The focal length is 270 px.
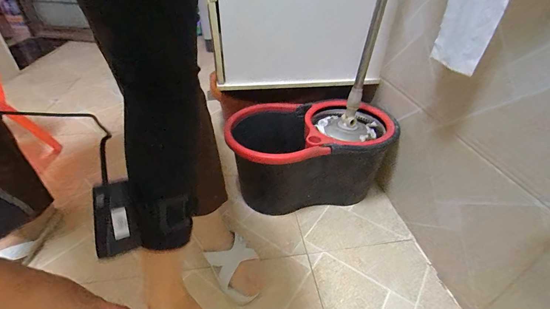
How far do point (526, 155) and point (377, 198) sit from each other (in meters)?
0.403

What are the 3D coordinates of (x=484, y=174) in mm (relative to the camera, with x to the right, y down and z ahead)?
(368, 35, 483)

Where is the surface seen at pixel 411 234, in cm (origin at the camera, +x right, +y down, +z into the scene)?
(34.4, 20.2, 69.2)

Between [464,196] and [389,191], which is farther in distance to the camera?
[389,191]

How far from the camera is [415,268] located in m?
0.622

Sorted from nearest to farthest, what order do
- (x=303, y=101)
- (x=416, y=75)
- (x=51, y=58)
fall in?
(x=51, y=58)
(x=416, y=75)
(x=303, y=101)

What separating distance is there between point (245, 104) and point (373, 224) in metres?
0.474

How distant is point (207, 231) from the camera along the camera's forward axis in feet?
2.022

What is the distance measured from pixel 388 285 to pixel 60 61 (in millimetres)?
785

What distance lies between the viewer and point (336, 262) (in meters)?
0.631

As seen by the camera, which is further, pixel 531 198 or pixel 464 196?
pixel 464 196

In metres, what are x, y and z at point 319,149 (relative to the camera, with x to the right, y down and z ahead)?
(0.100, -0.011, 0.614)

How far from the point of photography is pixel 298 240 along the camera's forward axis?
2.213 feet

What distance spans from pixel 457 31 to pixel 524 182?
25.5 centimetres

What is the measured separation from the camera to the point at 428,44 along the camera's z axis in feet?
1.872

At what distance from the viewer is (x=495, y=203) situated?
0.462 m

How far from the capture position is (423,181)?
63.5cm

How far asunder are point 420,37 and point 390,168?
343 mm

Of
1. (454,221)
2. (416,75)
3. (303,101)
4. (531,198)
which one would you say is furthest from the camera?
(303,101)

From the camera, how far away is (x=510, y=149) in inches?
17.35

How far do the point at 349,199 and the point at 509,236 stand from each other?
0.341 m

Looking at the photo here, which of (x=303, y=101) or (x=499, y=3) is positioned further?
(x=303, y=101)

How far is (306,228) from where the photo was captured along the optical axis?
0.705m
